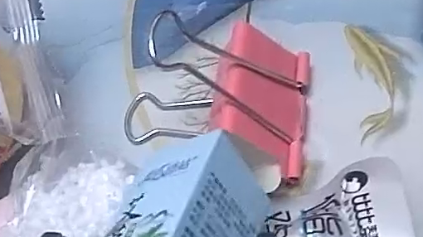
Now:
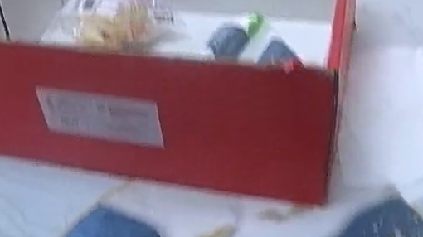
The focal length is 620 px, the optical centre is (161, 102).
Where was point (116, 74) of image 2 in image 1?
out of view
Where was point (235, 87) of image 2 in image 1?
out of view
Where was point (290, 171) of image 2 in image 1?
out of view
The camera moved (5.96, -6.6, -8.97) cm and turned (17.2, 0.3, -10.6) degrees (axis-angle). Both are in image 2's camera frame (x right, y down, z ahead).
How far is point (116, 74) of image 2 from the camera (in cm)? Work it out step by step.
Match in image 1: out of view, so can't triangulate
Depth by eye ≈ 34.7 cm
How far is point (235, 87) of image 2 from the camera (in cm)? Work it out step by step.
Match in image 1: out of view, so can't triangulate
Depth by eye ≈ 32.5 cm
